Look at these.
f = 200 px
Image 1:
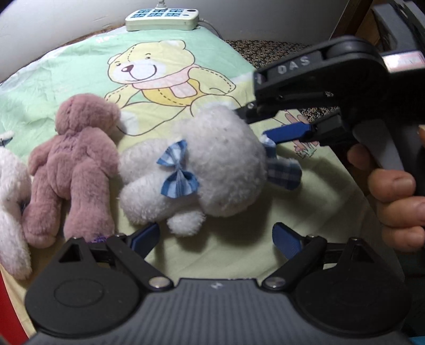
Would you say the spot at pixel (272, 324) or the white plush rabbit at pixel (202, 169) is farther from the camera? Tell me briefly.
The white plush rabbit at pixel (202, 169), by depth.
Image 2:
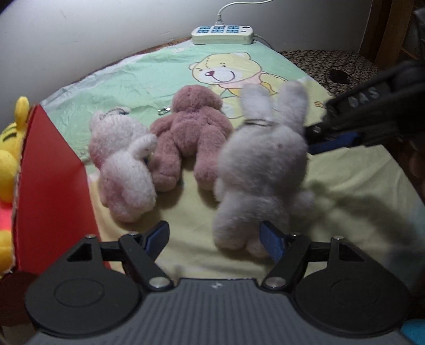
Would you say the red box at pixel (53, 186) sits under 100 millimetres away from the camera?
No
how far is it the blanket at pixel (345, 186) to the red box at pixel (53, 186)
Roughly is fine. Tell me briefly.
They're about 331 millimetres apart.
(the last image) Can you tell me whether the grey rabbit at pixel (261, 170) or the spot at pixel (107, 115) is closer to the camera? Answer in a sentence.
It looks like the grey rabbit at pixel (261, 170) is nearer.
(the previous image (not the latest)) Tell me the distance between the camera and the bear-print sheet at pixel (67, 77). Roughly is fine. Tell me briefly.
It's roughly 232 millimetres from the lens.
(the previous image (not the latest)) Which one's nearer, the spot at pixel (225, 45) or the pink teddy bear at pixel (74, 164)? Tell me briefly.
That would be the pink teddy bear at pixel (74, 164).
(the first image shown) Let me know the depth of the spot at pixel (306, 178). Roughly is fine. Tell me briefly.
I'd estimate 209 millimetres.
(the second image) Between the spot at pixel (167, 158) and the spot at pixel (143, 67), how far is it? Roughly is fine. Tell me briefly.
Just about 332 millimetres.
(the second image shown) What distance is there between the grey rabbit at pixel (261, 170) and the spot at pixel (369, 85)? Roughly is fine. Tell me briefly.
Around 95 millimetres.
